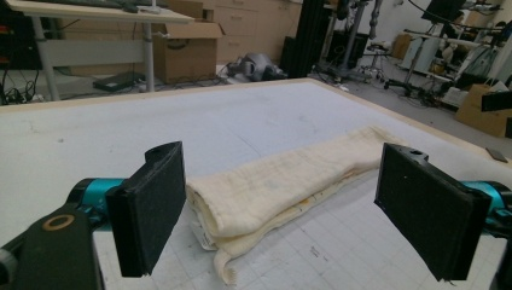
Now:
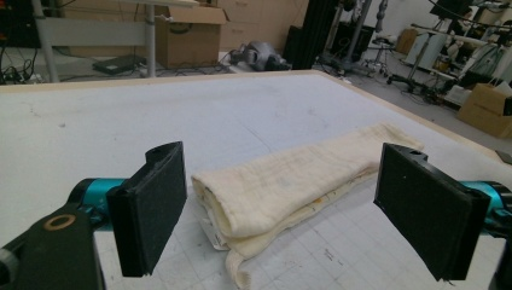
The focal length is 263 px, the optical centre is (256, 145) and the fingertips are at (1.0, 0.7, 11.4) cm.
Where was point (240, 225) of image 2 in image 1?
[226, 225]
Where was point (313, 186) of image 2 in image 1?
[299, 188]
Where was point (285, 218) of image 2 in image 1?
[272, 218]
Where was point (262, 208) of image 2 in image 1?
[250, 209]
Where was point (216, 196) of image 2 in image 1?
[204, 199]
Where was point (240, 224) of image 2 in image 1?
[227, 224]
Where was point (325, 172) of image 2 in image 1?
[311, 174]
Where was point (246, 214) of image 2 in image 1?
[233, 215]
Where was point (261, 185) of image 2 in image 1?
[249, 188]
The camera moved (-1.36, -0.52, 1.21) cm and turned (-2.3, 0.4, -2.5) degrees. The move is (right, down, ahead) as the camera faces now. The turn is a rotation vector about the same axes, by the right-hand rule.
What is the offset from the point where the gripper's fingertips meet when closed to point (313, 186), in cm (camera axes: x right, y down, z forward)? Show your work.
In image 1: (299, 188)
Lens distortion: small
With the camera's turn undone = (299, 188) rotated by (2.3, -0.4, 2.5) degrees = (295, 179)
Shift in x = 295 - 313 = -18 px
Pixels from centre = 295 - 256 = 39 px
Depth = (focal length × move right - pixels from centre × move ahead) / shift = (263 × (-1.36) - 39 × 1.21) / (-18) = (-357.68 - 47.19) / (-18) = -404.87 / (-18) = 22.5 cm
Right of the camera = (x - centre x) × depth / focal length = (313 - 256) × 22.5 / 263 = 4.9 cm
Down from the camera = (y - centre y) × depth / focal length = (186 - 145) × 22.5 / 263 = 3.5 cm
From the fingertips = (right, down, depth) - fingertips = (4.9, 3.5, 22.5) - (1.0, 0.7, 11.4) = (3.9, 2.8, 11.1) cm
Between the fingers? no
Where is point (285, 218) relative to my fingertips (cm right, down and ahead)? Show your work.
In image 1: (272, 218)
Lens distortion: small
With the camera's turn undone = (272, 218) rotated by (2.3, -0.4, 2.5) degrees = (267, 207)
Shift in x = 267 - 285 = -18 px
Pixels from centre = 267 - 256 = 11 px
Depth = (focal length × move right - pixels from centre × move ahead) / shift = (263 × (-1.36) - 11 × 1.21) / (-18) = (-357.68 - 13.31) / (-18) = -370.99 / (-18) = 20.6 cm
Right of the camera = (x - centre x) × depth / focal length = (285 - 256) × 20.6 / 263 = 2.3 cm
Down from the camera = (y - centre y) × depth / focal length = (218 - 145) × 20.6 / 263 = 5.7 cm
From the fingertips = (right, down, depth) - fingertips = (2.3, 5.7, 20.6) - (1.0, 0.7, 11.4) = (1.3, 5.0, 9.2) cm
Between the fingers? no
